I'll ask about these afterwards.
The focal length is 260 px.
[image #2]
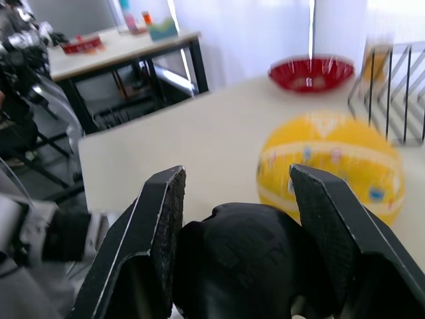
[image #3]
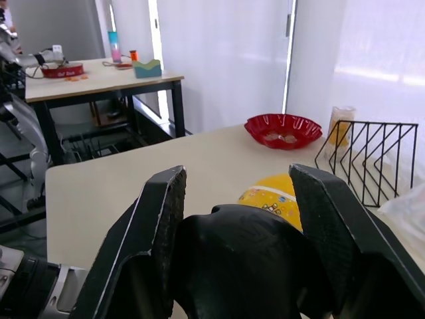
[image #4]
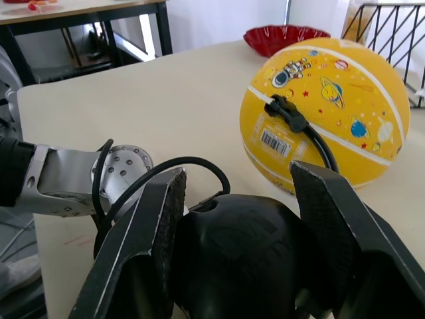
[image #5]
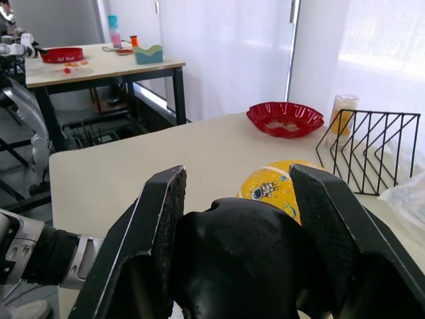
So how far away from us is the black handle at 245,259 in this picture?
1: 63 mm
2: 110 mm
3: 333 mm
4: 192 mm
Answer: 1: 63 mm
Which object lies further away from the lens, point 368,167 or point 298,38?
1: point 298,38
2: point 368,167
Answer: 1: point 298,38
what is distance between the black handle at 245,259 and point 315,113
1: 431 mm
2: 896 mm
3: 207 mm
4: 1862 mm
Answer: 2: 896 mm
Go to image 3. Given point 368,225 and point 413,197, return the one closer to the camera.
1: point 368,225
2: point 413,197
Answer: 1: point 368,225
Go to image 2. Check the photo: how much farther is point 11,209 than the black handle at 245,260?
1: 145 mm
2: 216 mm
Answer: 2: 216 mm
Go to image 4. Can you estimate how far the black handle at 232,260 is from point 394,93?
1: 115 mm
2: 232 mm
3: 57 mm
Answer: 2: 232 mm
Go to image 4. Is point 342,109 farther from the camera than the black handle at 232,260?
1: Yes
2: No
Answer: 1: Yes
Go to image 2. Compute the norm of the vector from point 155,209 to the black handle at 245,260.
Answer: 26 mm
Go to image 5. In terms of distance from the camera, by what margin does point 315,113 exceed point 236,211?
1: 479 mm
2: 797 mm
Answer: 2: 797 mm
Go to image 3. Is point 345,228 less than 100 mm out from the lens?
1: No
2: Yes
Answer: 2: Yes
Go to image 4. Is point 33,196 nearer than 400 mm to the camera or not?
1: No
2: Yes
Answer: 2: Yes
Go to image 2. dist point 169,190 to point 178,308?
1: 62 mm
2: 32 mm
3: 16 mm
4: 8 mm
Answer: 2: 32 mm
